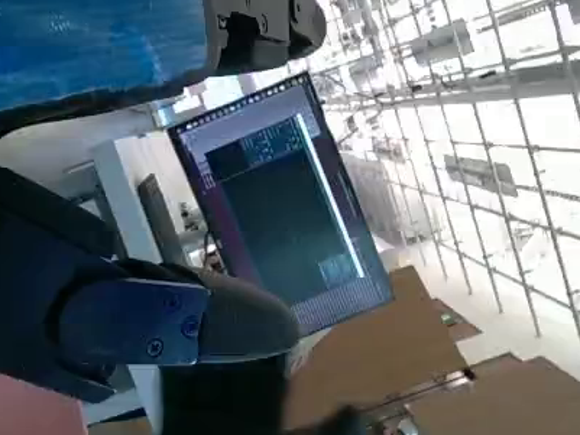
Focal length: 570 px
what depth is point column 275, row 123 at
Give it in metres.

1.36 m

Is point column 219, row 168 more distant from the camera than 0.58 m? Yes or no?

Yes

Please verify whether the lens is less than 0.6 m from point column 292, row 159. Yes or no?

No

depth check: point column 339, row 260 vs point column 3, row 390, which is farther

Point column 339, row 260

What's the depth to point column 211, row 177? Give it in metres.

1.35 m

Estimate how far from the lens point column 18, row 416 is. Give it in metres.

0.31 m

